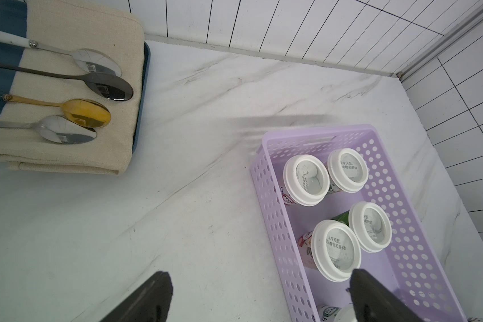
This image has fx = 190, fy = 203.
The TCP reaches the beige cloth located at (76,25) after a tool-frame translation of 25.3 centimeters left, 13.7 centimeters up and 26.8 centimeters forward.
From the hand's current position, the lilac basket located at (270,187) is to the right.
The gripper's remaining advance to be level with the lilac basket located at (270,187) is 16.5 centimeters.
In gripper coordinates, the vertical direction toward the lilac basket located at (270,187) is down.
